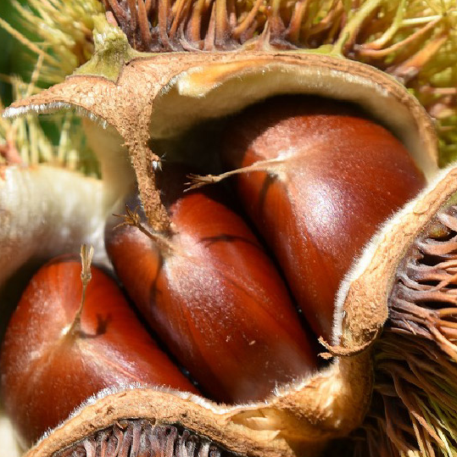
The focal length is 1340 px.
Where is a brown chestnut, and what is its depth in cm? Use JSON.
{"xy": [318, 189], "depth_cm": 15.7}
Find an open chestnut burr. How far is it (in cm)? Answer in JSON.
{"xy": [288, 326], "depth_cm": 16.0}
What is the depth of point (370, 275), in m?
0.152
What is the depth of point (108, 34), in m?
0.156
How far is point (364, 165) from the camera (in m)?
0.159
